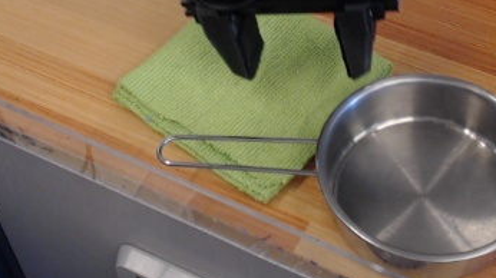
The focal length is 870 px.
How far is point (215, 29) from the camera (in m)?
0.399
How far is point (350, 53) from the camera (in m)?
0.398
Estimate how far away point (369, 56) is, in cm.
40.0
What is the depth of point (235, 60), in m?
0.416
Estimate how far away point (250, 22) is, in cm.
42.6
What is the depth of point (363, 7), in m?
0.375
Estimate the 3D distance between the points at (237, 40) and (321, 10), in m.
0.044
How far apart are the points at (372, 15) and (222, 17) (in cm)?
6.7
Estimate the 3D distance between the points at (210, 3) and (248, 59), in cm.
4.2
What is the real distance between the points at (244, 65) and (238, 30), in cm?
1.9
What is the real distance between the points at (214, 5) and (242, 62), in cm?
3.7
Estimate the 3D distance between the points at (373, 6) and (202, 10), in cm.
7.7
